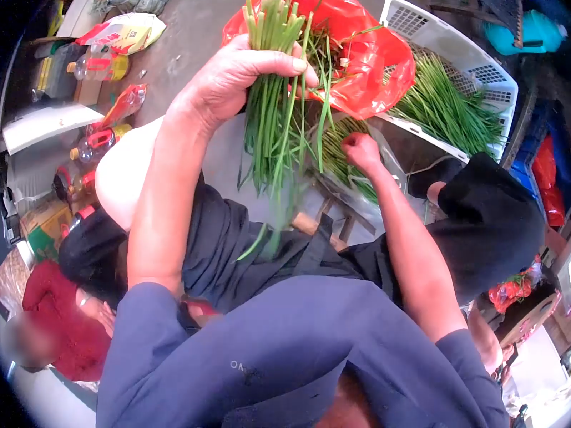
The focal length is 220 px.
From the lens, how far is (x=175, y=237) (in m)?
0.233

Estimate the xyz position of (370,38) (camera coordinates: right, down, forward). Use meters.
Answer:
(0.142, -0.315, 0.275)

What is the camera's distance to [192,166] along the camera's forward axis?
219mm

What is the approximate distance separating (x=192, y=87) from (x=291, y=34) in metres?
0.101

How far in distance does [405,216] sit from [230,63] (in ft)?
1.033

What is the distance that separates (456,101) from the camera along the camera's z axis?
1.360ft

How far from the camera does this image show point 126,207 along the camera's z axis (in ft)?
0.826

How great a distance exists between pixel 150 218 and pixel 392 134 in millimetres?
602

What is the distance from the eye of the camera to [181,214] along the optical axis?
234 mm

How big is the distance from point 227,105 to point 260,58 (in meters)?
0.060

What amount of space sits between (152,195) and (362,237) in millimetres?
589

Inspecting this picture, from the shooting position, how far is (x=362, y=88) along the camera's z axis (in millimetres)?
319

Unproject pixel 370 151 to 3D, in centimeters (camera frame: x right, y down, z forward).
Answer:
(16.9, -12.8, 40.3)

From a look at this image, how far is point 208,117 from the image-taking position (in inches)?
7.59

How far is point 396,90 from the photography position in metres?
0.327

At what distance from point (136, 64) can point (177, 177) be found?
73.9 centimetres

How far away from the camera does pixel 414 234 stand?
0.289 metres

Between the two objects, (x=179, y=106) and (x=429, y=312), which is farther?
(x=429, y=312)

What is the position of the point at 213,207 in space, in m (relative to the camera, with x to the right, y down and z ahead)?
(-0.109, -0.010, 0.323)
